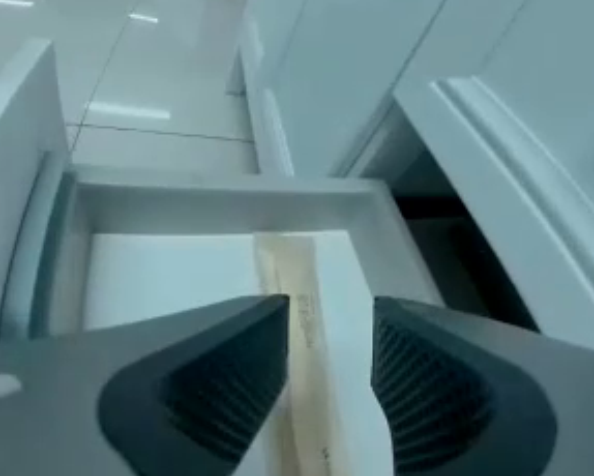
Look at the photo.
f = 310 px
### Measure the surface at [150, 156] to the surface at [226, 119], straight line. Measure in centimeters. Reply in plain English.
roughly 21.1 centimeters

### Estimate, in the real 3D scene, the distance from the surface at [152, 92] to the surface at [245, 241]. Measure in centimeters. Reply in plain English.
Roughly 64.4 centimeters in a straight line.

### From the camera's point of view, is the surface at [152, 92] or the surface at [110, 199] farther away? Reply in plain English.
It's the surface at [152, 92].

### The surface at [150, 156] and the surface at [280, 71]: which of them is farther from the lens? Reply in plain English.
The surface at [150, 156] sits farther back.

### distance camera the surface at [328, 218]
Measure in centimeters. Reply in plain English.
25.0 centimeters.

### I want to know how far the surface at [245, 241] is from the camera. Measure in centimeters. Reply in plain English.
23.4 centimeters.

